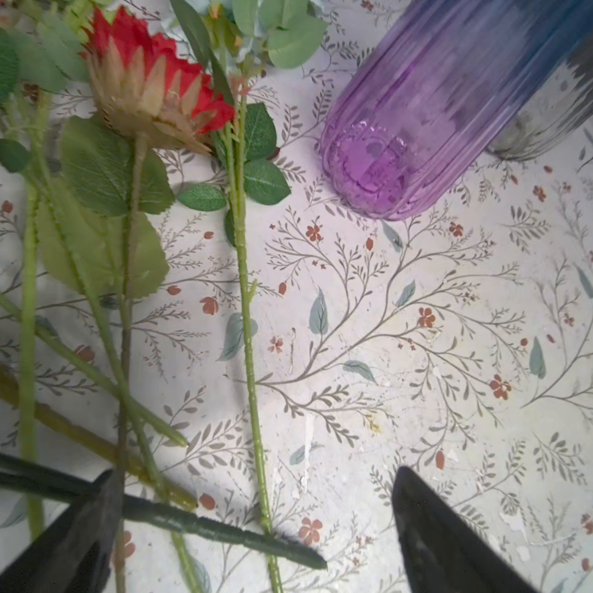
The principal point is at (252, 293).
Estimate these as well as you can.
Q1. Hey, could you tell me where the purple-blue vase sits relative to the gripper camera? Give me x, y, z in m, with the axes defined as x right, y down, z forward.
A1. 0.105, -0.112, 0.170

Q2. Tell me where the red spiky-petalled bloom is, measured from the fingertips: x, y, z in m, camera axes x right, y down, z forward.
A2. -0.055, -0.154, 0.088

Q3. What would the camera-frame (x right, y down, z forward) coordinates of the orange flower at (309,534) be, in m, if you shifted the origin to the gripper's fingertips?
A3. 0.032, 0.077, 0.098

